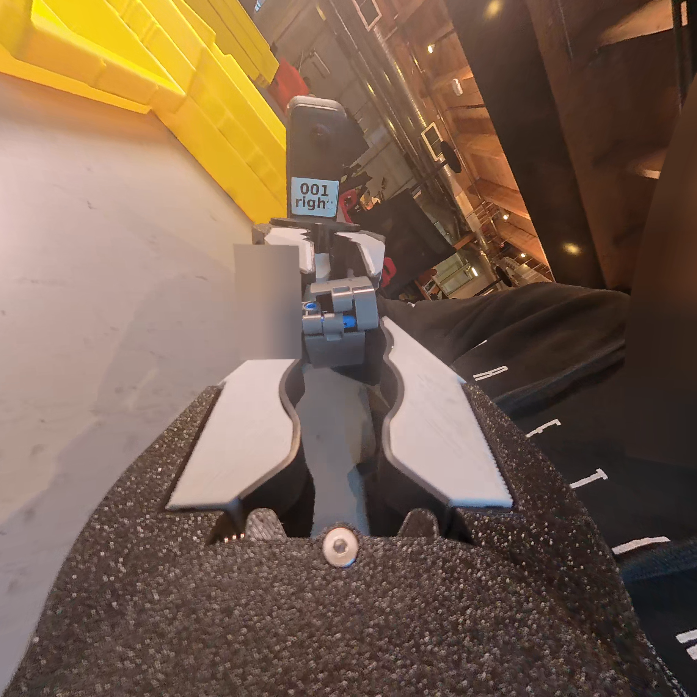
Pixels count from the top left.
<question>How far back is pixel 77,492 relative to pixel 328,677, as seen by the camera, in metres? Reply in plain English.</question>
<answer>Roughly 0.080 m.</answer>
<question>Pixel 565,400 closer than 0.2 m to the lens? True or false?</question>
<answer>False</answer>
<question>How far off is pixel 392,622 from whoever took this picture, in metres? Reply in plain English.</question>
<answer>I'd estimate 0.043 m.</answer>
